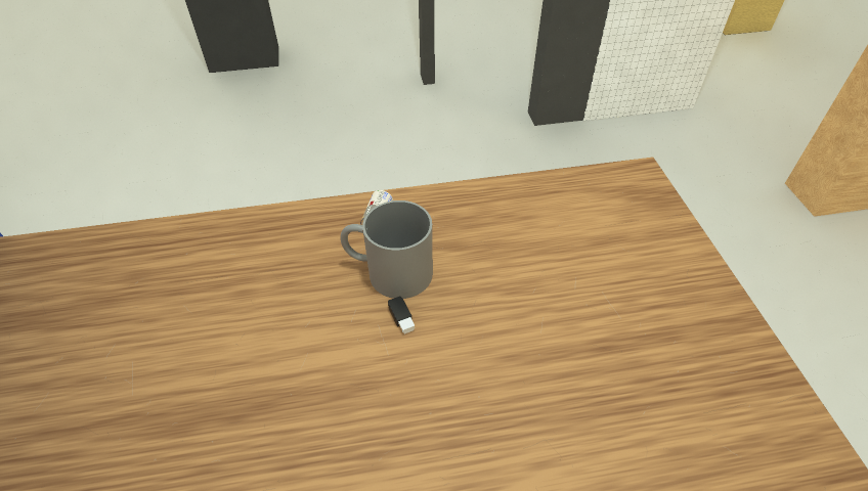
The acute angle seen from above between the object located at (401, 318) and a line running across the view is 66 deg.
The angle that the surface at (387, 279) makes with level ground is 90 deg.
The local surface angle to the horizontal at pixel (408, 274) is 90 deg.
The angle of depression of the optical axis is 48 deg.
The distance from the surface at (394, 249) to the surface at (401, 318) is 3.7in.
